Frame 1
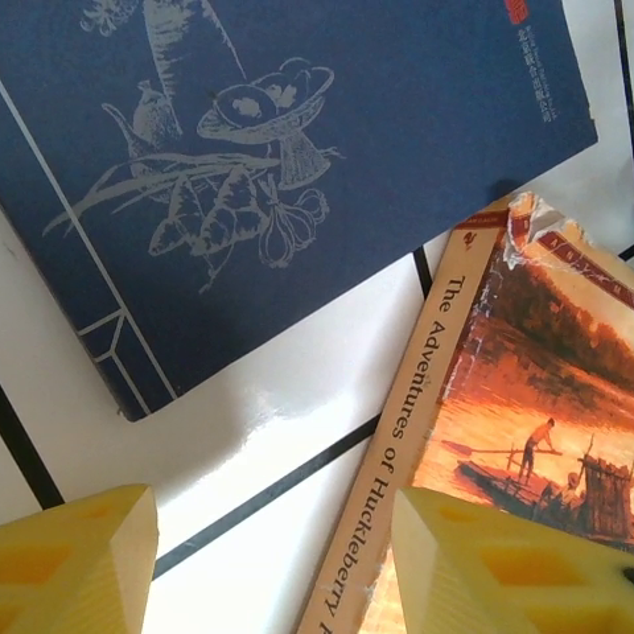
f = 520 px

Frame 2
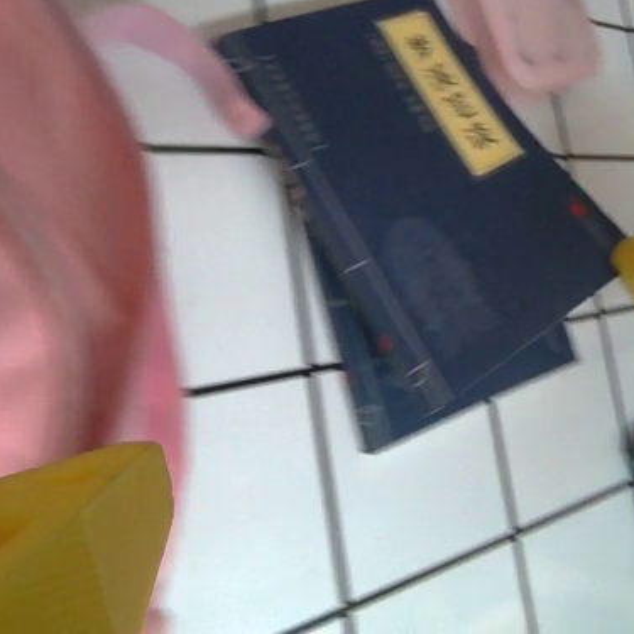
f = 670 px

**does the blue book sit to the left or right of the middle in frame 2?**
Right.

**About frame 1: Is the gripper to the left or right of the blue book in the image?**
Right.

